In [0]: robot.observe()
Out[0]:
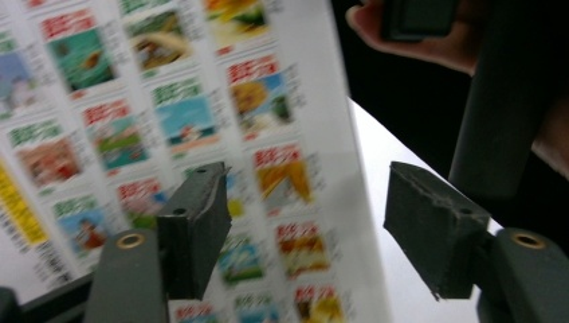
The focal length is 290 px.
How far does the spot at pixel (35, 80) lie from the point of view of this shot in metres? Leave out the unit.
0.152
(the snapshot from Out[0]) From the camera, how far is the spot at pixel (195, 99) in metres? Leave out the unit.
0.155
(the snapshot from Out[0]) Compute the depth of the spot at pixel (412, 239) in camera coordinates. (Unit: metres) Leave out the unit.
0.089
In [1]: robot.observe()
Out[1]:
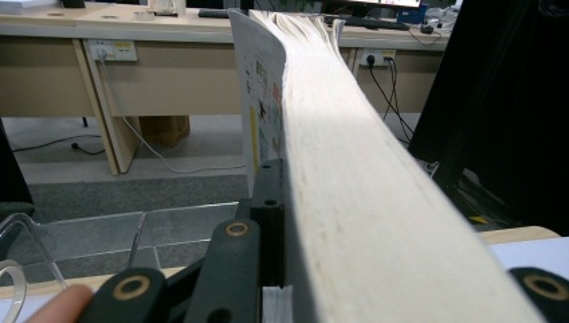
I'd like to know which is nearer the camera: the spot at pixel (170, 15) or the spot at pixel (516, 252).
spot at pixel (516, 252)
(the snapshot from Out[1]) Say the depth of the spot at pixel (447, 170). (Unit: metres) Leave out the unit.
1.399
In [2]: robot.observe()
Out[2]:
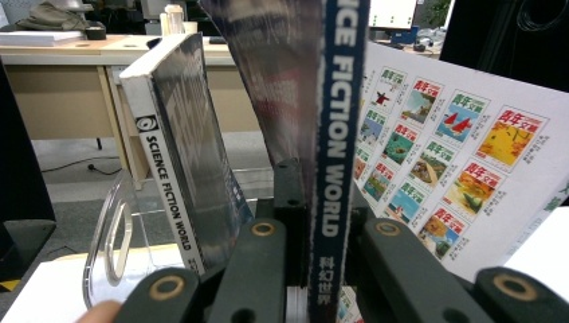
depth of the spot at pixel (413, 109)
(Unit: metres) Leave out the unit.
0.223
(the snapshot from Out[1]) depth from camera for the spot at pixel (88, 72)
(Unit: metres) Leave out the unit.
1.220
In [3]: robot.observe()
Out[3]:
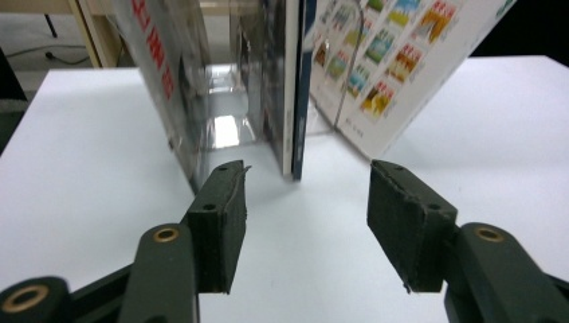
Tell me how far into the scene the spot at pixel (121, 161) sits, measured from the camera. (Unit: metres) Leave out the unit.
0.254
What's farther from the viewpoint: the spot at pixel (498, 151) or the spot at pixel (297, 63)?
spot at pixel (498, 151)
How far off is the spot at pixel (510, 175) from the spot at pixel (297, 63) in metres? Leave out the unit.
0.271
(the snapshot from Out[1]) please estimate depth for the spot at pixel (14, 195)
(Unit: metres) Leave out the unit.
1.057
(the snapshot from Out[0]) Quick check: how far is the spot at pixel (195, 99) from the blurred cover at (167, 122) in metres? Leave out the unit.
0.019
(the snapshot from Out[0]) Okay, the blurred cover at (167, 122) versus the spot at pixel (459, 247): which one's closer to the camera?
spot at pixel (459, 247)
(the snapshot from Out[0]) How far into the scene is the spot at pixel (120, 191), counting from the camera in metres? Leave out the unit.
0.158
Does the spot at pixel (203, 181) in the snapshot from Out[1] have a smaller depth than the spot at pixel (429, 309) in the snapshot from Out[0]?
no
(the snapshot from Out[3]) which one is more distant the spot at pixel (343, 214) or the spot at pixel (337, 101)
spot at pixel (337, 101)
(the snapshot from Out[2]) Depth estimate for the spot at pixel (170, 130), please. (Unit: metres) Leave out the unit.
0.094
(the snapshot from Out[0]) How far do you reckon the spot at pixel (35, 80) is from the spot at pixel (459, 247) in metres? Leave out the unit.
0.202
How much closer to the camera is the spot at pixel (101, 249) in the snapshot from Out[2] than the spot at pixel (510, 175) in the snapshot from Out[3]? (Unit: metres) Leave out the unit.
0.110
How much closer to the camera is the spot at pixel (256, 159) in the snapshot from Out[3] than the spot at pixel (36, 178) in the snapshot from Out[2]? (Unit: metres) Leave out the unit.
0.785
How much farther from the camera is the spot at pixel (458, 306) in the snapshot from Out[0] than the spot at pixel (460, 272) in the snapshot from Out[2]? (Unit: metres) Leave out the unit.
0.148
